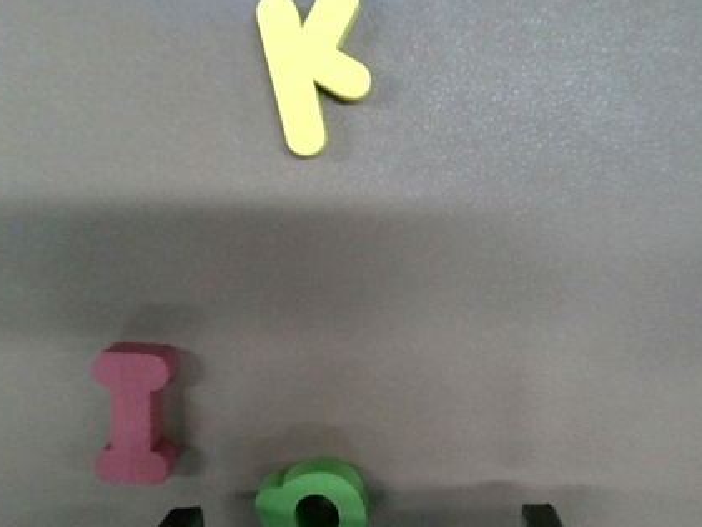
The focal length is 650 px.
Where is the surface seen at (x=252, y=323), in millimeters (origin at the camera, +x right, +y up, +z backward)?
(-22, -14, -146)

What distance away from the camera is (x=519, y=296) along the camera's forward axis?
143 millimetres

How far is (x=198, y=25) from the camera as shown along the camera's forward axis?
0.453ft

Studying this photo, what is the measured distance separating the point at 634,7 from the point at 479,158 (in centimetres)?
4.6

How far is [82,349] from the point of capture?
149 mm

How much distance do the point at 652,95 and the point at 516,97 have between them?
1.19 inches

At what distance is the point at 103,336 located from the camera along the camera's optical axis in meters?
0.148

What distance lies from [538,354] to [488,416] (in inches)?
0.73

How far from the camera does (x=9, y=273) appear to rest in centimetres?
14.7

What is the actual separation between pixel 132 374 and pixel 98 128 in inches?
2.07

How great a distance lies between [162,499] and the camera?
0.503ft

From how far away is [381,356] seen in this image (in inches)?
5.76

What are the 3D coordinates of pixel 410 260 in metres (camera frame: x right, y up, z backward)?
(0.013, 0.001, -0.143)

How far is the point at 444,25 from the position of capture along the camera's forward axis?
13.6cm

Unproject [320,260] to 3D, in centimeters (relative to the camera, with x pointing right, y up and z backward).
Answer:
(-0.7, 0.1, -14.4)

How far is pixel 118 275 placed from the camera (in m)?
0.146

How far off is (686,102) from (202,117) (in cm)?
10.5

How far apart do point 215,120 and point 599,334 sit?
98 millimetres
